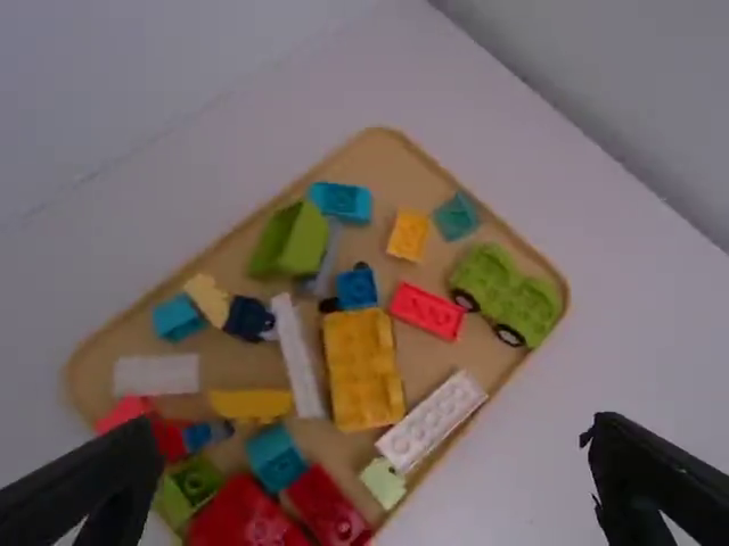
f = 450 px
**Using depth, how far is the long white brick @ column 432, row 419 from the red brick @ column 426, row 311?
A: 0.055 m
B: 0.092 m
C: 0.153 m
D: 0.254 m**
B

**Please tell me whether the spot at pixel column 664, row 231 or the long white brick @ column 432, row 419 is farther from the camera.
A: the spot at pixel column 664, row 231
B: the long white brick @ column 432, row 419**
A

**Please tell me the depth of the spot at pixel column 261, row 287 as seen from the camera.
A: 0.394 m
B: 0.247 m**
A

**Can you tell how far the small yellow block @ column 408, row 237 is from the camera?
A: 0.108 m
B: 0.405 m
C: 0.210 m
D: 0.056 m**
B

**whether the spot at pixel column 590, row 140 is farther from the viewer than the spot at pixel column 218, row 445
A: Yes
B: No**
A

